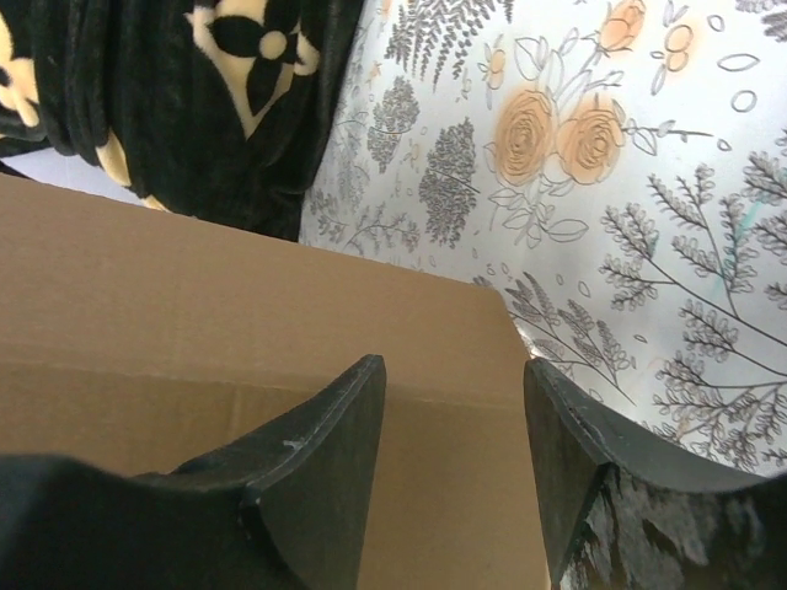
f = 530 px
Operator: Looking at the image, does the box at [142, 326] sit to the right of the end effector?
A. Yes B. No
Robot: B
